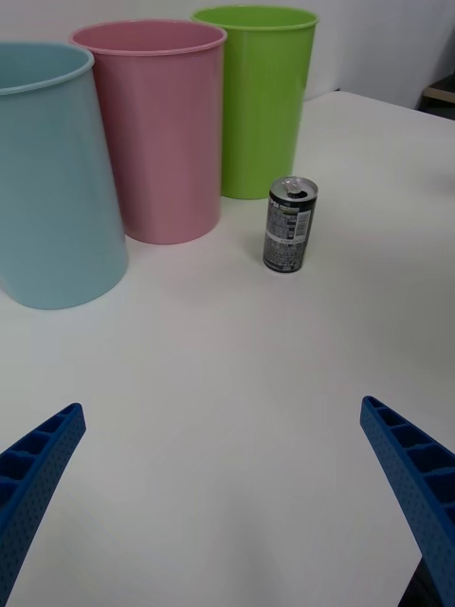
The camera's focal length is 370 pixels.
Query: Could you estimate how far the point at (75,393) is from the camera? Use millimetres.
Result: 319 millimetres
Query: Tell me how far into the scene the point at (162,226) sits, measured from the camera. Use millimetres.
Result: 445 millimetres
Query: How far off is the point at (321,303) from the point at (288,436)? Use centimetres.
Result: 16 centimetres
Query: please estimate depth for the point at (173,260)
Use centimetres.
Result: 45 centimetres
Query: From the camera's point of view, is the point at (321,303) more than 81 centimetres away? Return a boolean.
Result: False
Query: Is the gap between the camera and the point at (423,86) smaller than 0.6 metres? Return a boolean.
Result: False
